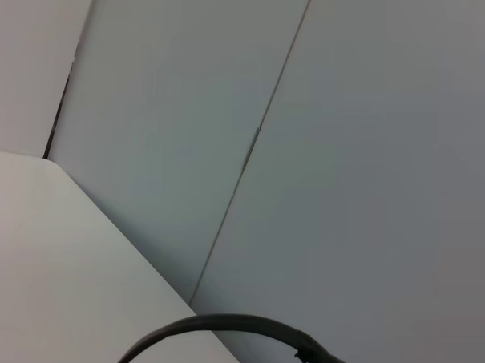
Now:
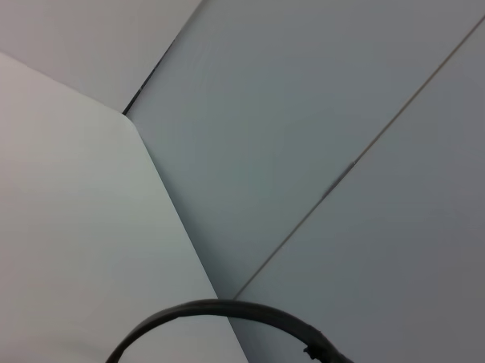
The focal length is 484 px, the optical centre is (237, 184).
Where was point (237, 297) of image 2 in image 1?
[198, 289]
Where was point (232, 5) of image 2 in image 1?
[112, 23]
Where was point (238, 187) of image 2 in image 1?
[168, 188]
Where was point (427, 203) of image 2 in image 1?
[328, 141]
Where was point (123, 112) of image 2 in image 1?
[44, 156]
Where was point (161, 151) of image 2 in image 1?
[90, 181]
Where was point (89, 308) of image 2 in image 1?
[43, 338]
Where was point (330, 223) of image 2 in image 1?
[255, 189]
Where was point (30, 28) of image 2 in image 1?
out of view
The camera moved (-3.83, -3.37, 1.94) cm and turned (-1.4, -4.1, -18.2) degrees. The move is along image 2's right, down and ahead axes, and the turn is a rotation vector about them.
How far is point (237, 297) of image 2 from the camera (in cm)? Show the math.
Match in image 1: (198, 289)
Lens distortion: small
Corrected for the turn = (198, 289) rotated by (1.4, 4.1, 18.2) degrees = (204, 265)
Parallax in x = 204 - 237 = -33 px
Pixels from centre = 204 - 237 = -33 px
Depth = (focal length × move right - pixels from centre × move ahead) / parallax = (484 × (-3.83) - (-33) × 1.94) / (-33) = (-1853.72 - (-64.02)) / (-33) = -1789.7 / (-33) = 54.2 cm
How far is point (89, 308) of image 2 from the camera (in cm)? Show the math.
Match in image 1: (43, 338)
Lens distortion: small
Corrected for the turn = (43, 338) rotated by (1.4, 4.1, 18.2) degrees = (48, 261)
Parallax in y = 261 - 308 = -47 px
Pixels from centre = 261 - 184 = 77 px
Depth = (focal length × move down - pixels from centre × move ahead) / parallax = (484 × (-3.37) - 77 × 1.94) / (-47) = (-1631.08 - 149.38) / (-47) = -1780.46 / (-47) = 37.9 cm
